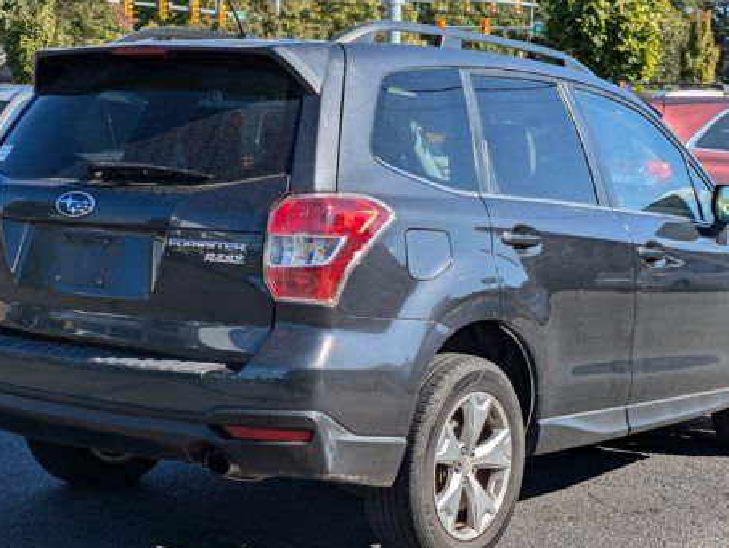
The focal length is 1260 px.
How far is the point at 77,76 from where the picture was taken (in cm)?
466

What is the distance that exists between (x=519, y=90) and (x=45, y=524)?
2521 mm

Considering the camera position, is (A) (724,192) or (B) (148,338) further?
(A) (724,192)

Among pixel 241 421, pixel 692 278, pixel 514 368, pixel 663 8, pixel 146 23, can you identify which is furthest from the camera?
pixel 146 23

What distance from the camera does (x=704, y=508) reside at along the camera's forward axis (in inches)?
215

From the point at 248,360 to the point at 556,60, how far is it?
251cm

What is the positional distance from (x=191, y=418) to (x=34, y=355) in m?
0.67

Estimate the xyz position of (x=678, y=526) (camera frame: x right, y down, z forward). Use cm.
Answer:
(129, 103, 517)

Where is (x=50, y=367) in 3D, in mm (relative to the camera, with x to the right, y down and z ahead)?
(-1042, 309, 4168)

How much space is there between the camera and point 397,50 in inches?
176

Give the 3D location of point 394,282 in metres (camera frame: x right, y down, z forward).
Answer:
(0.09, 0.03, 4.02)

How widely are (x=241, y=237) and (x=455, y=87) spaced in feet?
3.83

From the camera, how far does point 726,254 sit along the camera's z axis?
5.92 m

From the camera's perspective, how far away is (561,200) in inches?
196

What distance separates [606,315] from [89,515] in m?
2.22

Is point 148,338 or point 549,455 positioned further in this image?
point 549,455

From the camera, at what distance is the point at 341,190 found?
3.99m

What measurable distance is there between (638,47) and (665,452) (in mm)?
9037

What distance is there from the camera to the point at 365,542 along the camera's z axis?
4.81 meters

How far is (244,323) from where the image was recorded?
3929mm

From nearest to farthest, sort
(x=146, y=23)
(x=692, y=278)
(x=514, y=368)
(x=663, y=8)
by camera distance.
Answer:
(x=514, y=368) < (x=692, y=278) < (x=663, y=8) < (x=146, y=23)

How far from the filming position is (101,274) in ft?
13.7

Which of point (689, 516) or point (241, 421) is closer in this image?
point (241, 421)
